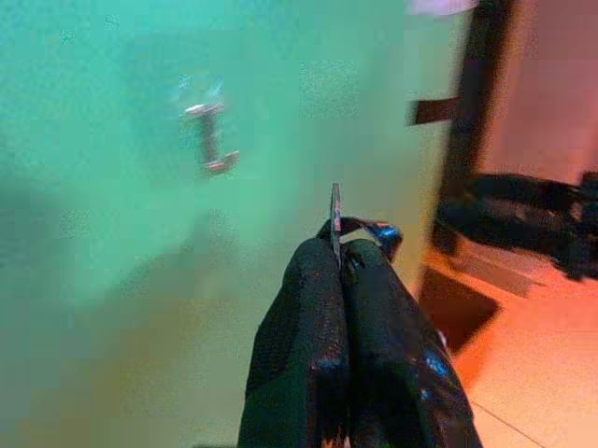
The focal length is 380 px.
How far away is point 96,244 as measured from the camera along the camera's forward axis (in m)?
0.136

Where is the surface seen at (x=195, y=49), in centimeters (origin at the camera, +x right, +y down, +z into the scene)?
(-4.0, -6.5, 14.1)

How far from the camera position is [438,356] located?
6.2cm

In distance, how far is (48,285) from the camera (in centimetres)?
12.8

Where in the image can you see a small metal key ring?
[365,225]

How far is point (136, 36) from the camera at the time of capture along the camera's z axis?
0.126 m

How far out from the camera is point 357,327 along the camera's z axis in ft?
0.218

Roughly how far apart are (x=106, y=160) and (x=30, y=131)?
0.076 ft

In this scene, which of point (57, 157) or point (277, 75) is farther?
point (277, 75)

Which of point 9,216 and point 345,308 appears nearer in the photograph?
point 345,308

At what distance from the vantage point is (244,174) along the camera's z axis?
7.06 inches

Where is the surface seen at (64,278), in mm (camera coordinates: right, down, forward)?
(-82, 19, 132)

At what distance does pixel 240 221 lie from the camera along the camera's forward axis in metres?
0.188

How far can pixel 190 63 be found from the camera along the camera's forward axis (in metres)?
0.141

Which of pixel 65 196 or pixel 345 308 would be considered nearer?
pixel 345 308

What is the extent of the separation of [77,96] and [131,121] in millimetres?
18

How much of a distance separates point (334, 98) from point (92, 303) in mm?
156

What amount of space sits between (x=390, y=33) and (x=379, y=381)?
0.228m
